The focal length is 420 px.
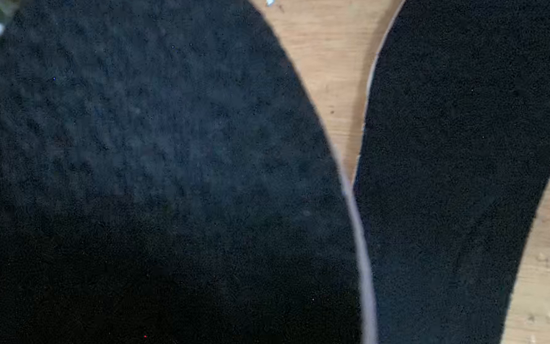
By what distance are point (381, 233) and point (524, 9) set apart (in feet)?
0.33

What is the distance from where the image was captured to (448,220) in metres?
0.20

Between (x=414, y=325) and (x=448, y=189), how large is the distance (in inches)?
2.15

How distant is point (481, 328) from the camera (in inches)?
7.64

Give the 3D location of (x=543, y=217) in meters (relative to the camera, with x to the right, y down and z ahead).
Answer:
(0.103, 0.018, 0.206)

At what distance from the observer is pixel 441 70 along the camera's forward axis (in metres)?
0.20

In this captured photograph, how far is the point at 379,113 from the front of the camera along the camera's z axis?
0.657ft

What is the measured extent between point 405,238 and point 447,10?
91 millimetres

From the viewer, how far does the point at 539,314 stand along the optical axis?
204mm

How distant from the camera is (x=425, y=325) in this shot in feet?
0.64

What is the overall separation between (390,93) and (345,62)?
23mm

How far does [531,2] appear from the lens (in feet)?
0.68

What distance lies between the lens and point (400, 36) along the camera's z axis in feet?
0.67

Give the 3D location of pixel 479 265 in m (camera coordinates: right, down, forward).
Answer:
(0.078, 0.036, 0.197)

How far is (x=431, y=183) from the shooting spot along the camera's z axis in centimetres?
20.0

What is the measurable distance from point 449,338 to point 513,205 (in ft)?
0.18

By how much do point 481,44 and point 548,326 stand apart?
0.360ft

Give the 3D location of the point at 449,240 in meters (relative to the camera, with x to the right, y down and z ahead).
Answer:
(0.068, 0.027, 0.199)
